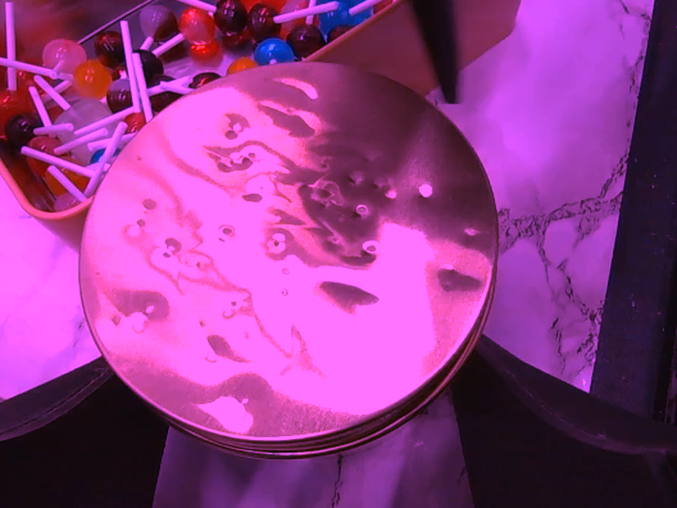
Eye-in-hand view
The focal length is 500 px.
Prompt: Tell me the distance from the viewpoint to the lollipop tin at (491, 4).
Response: About 17.9 cm.

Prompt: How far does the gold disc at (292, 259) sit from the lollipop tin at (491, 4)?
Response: About 13.9 cm.

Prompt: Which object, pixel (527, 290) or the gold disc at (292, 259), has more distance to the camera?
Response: Pixel (527, 290).

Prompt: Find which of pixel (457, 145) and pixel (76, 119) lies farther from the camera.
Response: Pixel (76, 119).

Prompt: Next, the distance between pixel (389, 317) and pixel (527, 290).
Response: About 8.8 cm.

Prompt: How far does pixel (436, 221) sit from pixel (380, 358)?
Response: About 2.8 cm.

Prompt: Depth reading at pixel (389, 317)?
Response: About 8.7 cm.

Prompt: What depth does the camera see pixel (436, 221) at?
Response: About 9.4 cm.

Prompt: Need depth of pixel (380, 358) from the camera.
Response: About 8.4 cm.

